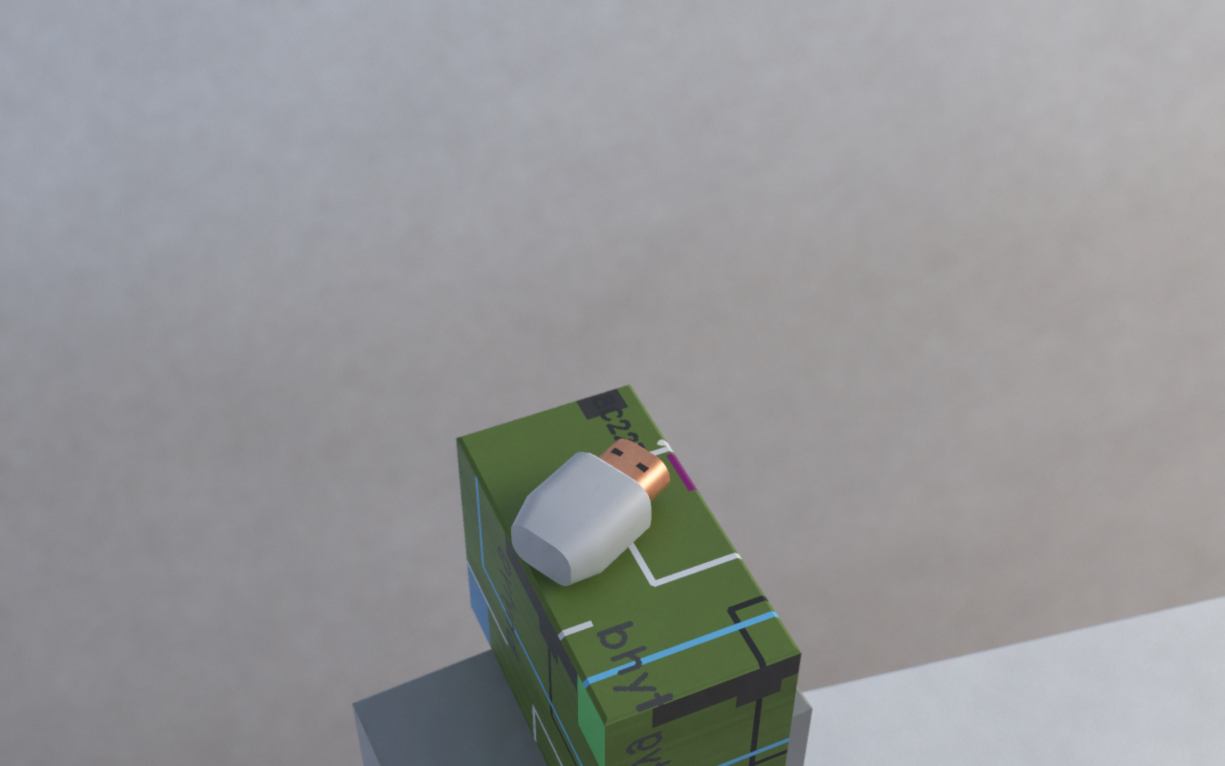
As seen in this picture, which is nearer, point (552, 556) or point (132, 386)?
point (552, 556)

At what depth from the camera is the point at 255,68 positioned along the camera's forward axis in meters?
0.571

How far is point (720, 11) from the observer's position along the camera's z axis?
606 mm

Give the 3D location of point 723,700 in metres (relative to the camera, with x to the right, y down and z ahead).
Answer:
(0.018, 0.051, 0.263)

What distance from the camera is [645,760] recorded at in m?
0.266

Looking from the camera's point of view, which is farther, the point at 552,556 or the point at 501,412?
the point at 501,412

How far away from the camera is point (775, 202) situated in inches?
26.71

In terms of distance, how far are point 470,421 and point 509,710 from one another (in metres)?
0.410

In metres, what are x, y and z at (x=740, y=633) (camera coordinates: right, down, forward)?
(0.021, 0.040, 0.265)

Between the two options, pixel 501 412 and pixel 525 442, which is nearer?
pixel 525 442

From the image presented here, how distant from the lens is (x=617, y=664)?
261 mm

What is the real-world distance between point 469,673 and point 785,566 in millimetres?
548

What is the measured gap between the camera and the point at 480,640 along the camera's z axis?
0.829 meters

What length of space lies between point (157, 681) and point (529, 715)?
1.720 feet

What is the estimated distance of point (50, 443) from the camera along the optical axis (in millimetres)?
665

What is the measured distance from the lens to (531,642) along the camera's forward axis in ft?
0.939

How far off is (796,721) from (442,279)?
0.373 m

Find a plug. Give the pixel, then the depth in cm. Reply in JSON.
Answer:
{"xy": [589, 511], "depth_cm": 26.8}
